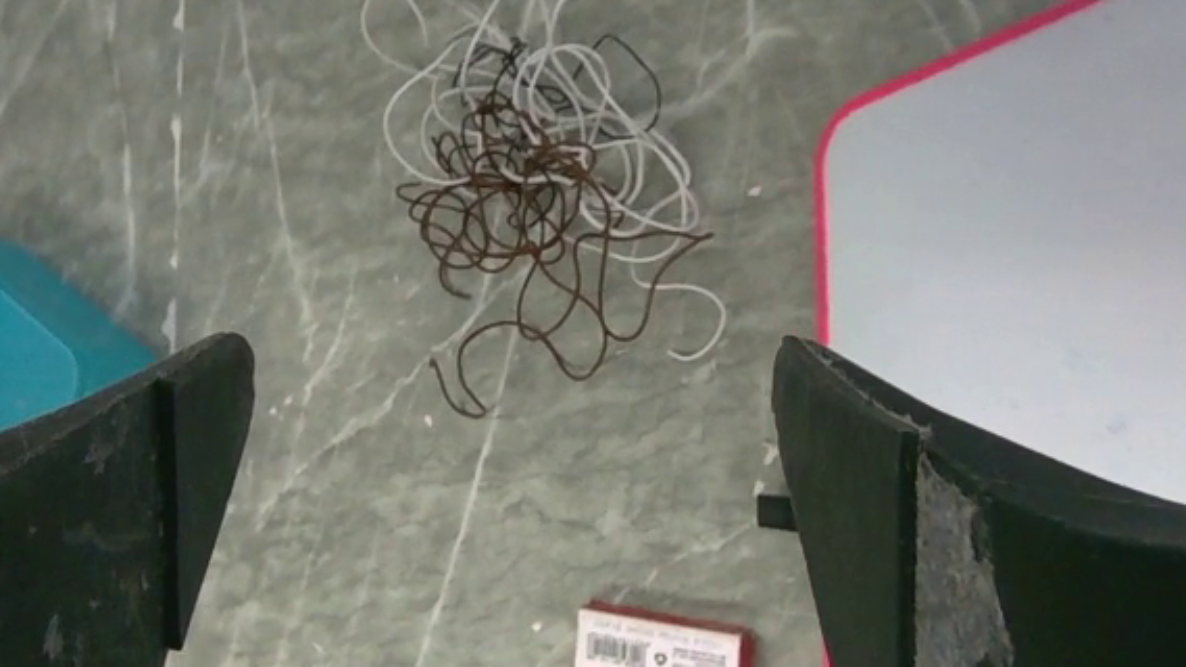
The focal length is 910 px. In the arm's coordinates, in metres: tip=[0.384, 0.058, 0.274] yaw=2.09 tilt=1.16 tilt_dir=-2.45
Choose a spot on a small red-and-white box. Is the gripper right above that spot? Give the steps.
Small red-and-white box: at (661, 663)
Going straight down, the gripper lands at: (755, 435)
Gap right in the picture ≈ -0.040 m
Gap up in the picture ≈ -0.091 m
Picture right, in the arm's axes = (cos(yaw), sin(yaw)) = (cos(2.09), sin(2.09)) = (-0.496, 0.868)
Picture up, in the arm's axes = (-sin(yaw), cos(yaw)) = (-0.868, -0.496)
Move = gap right * picture right + gap up * picture up = -0.040 * (-0.496, 0.868) + (-0.091) * (-0.868, -0.496) = (0.099, 0.010) m
Target = tip + move = (0.384, 0.058) + (0.099, 0.010) = (0.483, 0.068) m
Distance to move = sqrt(0.099^2 + 0.010^2) = 0.100 m
Lined up (within 0.02 m)? 0.100 >= 0.02, so no
